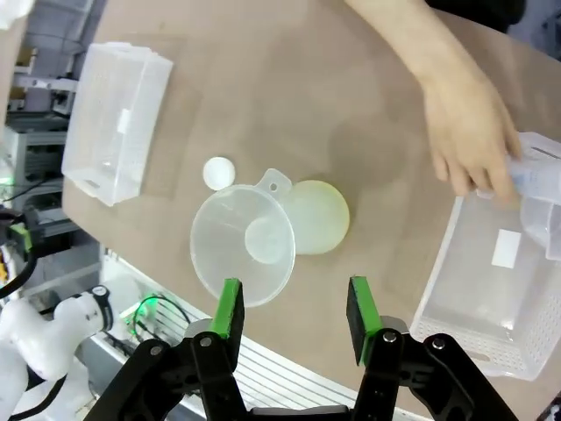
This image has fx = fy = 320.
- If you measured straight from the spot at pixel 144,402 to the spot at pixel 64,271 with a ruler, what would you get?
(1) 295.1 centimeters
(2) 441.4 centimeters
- 1
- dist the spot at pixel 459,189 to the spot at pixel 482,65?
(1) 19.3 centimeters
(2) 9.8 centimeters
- 1
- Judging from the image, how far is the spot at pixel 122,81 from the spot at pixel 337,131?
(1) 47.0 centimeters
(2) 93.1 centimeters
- 1
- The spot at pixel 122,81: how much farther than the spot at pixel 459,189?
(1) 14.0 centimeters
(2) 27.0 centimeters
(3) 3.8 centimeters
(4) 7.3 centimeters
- 2
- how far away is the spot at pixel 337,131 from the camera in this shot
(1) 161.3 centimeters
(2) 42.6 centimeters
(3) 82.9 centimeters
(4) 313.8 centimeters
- 2
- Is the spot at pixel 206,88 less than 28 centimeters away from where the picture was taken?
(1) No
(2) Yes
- 1
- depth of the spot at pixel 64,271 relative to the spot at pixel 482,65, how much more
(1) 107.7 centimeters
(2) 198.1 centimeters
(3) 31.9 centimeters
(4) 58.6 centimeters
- 2
